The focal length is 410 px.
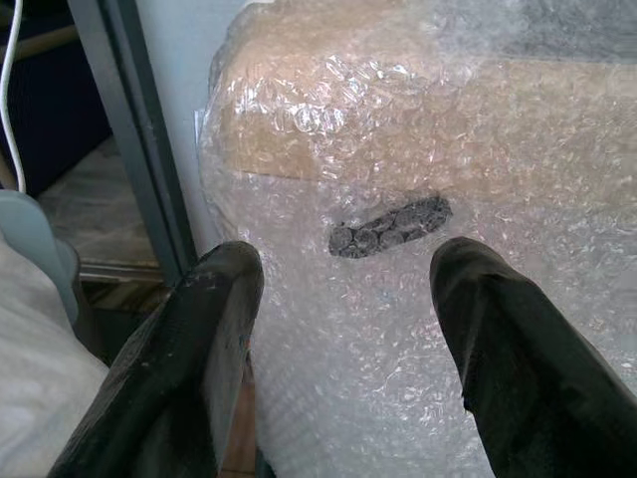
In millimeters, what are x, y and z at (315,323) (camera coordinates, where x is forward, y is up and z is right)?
(228, -48, -4)

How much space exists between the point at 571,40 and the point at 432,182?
71 millimetres

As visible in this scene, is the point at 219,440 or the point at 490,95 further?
the point at 490,95

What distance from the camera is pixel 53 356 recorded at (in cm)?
28.9

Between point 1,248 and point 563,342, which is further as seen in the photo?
point 1,248

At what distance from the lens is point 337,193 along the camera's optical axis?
0.18 m

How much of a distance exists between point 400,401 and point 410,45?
0.19 meters

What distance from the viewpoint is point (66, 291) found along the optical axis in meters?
0.47

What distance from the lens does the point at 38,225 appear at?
437mm

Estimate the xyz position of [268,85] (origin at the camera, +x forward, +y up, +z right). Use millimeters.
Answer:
(171, 65, -23)

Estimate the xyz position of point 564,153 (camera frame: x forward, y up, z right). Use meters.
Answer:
(0.156, 0.033, 0.094)

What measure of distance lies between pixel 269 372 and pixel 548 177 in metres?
0.21

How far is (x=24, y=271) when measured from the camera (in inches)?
15.03

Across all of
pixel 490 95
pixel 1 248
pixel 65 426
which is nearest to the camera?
pixel 490 95

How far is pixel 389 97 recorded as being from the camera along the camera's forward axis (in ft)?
0.53

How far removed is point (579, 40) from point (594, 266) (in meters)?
0.09

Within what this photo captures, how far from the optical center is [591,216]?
165mm

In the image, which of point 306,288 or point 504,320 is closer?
point 504,320

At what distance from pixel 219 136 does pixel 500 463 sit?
16.6cm

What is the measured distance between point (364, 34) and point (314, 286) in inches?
4.75

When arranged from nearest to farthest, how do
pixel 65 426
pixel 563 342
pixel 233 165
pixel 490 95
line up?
pixel 563 342 → pixel 490 95 → pixel 233 165 → pixel 65 426

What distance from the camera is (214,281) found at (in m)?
0.08

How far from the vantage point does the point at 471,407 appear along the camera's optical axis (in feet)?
0.27
